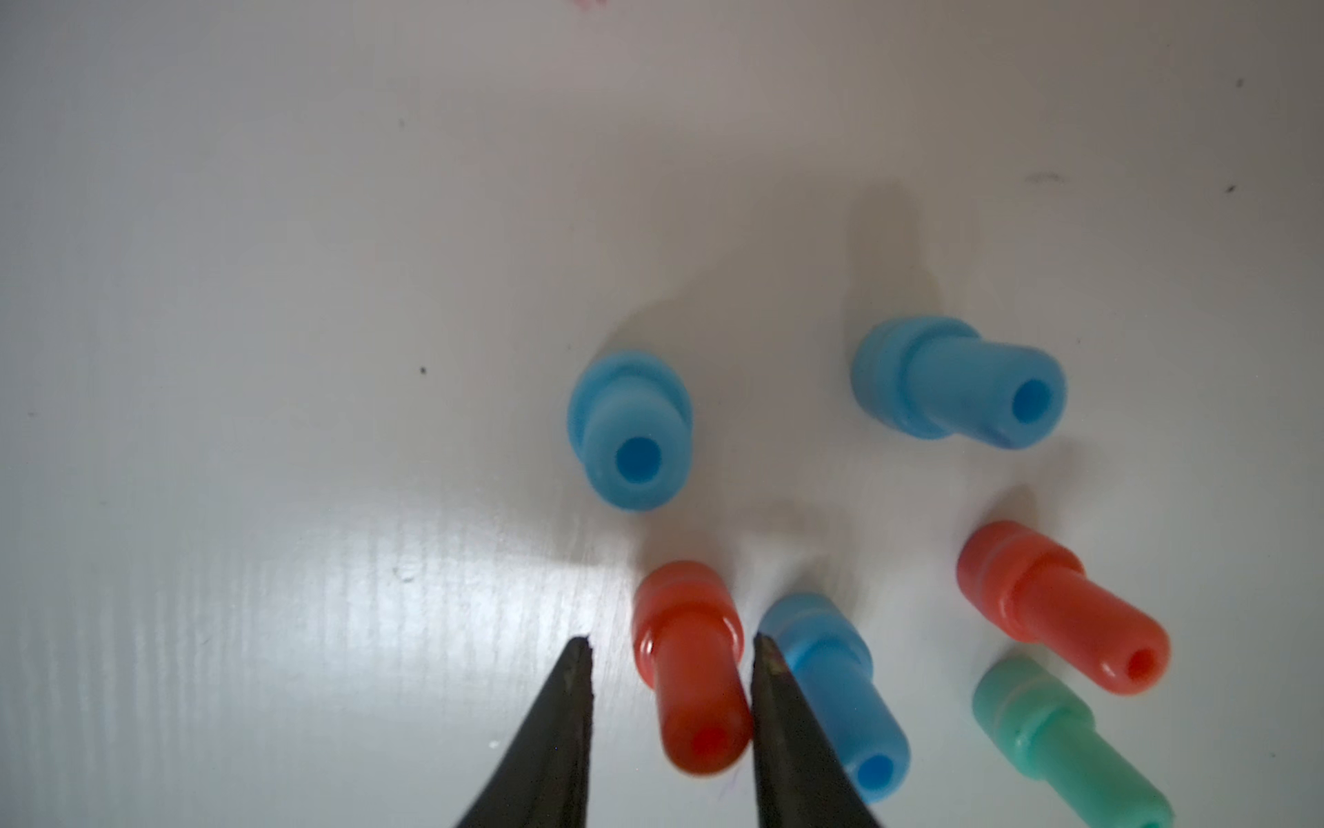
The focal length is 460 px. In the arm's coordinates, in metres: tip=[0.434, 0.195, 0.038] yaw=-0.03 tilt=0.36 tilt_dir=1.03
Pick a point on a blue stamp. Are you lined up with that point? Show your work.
Blue stamp: pixel (831, 688)
Where the gripper would land: (675, 670)
Offset right in the image: about 0.034 m
Offset up in the image: about -0.009 m
Image right, in the arm's axes = (cos(yaw), sin(yaw)) = (cos(-0.03), sin(-0.03)) = (1.000, -0.030)
Image up, in the arm's axes = (-sin(yaw), cos(yaw)) = (0.030, 1.000)
Move = offset right * image right + offset up * image up = 0.034 * (1.000, -0.030) + (-0.009) * (0.030, 1.000) = (0.034, -0.010) m
Target = tip + move = (0.434, 0.195) + (0.034, -0.010) = (0.468, 0.185) m
Distance to move = sqrt(0.034^2 + (-0.010)^2) = 0.035 m
Lined up (within 0.02 m)? 0.035 >= 0.02, so no
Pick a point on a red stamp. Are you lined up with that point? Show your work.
Red stamp: pixel (688, 665)
Where the gripper would land: (675, 670)
Offset right in the image: about 0.002 m
Offset up in the image: about 0.004 m
Image right, in the arm's axes = (cos(yaw), sin(yaw)) = (cos(-0.03), sin(-0.03)) = (1.000, -0.030)
Image up, in the arm's axes = (-sin(yaw), cos(yaw)) = (0.030, 1.000)
Move = offset right * image right + offset up * image up = 0.002 * (1.000, -0.030) + 0.004 * (0.030, 1.000) = (0.002, 0.004) m
Target = tip + move = (0.434, 0.195) + (0.002, 0.004) = (0.436, 0.199) m
Distance to move = sqrt(0.002^2 + 0.004^2) = 0.004 m
Lined up (within 0.02 m)? 0.004 < 0.02, so yes
